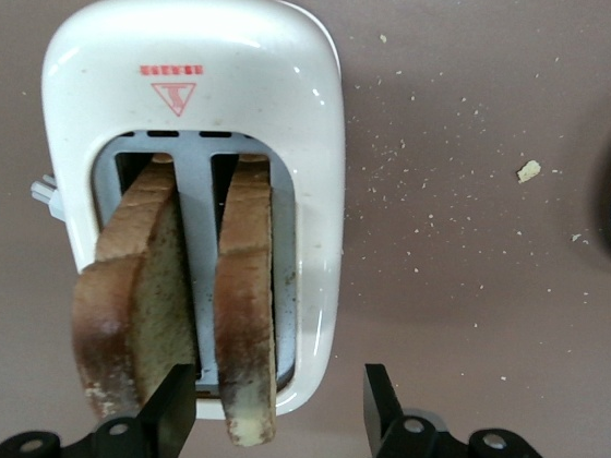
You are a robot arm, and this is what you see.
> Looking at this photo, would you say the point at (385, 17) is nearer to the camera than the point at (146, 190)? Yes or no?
No.
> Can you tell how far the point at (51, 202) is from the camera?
0.331 m.
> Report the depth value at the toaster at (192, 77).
0.159 m.
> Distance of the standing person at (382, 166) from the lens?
Can't see any standing person.
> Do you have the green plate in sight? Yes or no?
No.
